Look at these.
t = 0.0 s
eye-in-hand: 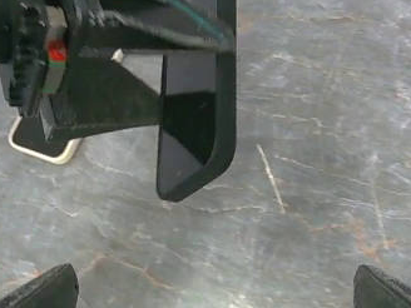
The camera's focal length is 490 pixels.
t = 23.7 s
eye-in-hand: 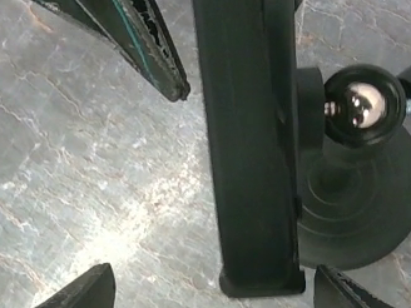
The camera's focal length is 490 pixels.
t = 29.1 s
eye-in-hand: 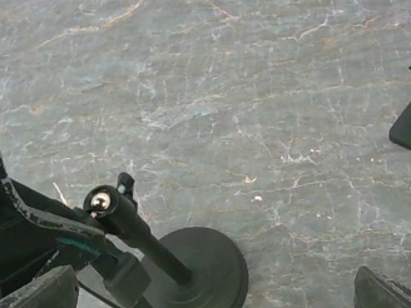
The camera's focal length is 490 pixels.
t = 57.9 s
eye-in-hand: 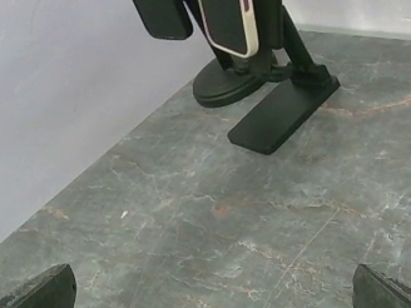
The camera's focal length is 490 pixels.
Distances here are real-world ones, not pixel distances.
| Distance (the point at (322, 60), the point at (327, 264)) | 28.9 cm |
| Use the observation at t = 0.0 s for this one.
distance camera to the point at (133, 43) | 22.5 cm |
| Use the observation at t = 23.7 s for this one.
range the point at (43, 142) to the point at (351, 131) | 26.4 cm |
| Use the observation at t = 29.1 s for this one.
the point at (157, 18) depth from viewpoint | 70.3 cm |
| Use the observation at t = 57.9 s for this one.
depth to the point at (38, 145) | 68.1 cm |
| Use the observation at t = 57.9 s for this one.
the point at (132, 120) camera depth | 70.5 cm |
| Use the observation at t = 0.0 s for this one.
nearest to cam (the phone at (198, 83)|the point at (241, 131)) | the phone at (198, 83) |
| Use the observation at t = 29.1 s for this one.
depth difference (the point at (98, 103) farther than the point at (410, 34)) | 10.0 cm |
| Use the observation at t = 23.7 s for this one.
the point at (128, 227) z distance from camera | 33.6 cm |
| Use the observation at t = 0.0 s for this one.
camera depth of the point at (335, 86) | 45.4 cm |
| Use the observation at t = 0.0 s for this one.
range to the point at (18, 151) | 51.9 cm |
